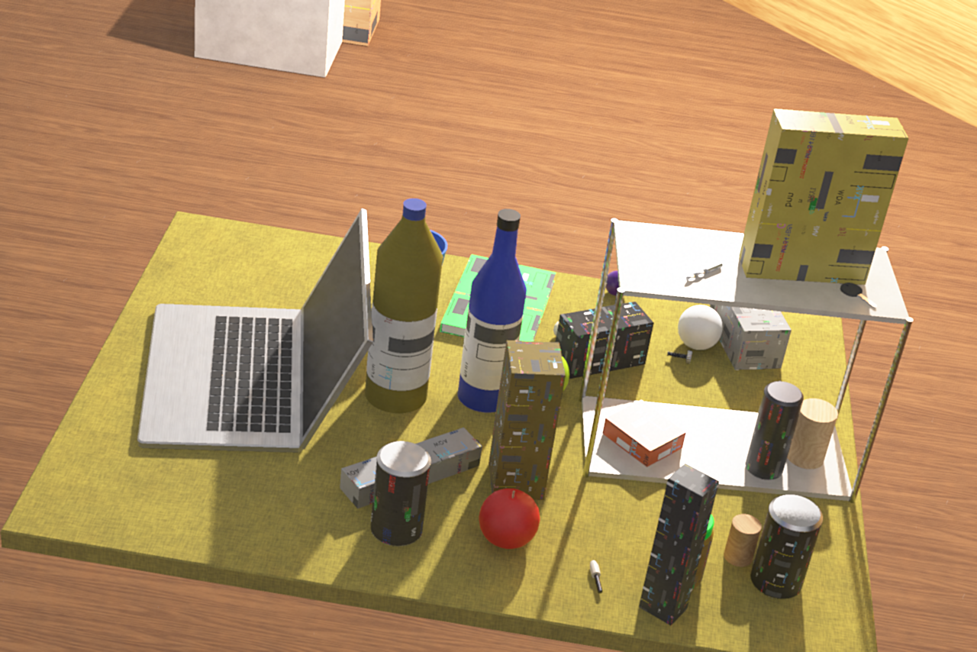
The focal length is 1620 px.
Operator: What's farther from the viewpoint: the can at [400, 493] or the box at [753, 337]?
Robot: the box
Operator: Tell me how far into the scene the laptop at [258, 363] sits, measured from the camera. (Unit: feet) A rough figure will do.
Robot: approximately 7 ft
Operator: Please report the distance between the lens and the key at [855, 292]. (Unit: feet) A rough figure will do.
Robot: approximately 7 ft
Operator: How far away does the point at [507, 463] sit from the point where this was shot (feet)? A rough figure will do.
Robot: approximately 7 ft
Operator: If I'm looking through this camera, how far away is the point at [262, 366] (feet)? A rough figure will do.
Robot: approximately 7 ft
